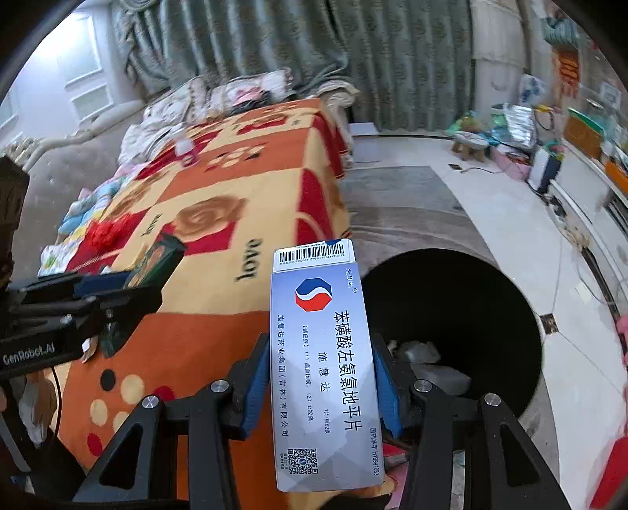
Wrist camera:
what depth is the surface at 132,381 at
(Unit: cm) about 17.3 centimeters
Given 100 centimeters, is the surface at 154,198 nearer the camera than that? yep
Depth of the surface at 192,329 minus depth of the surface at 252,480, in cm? about 8.5 centimeters
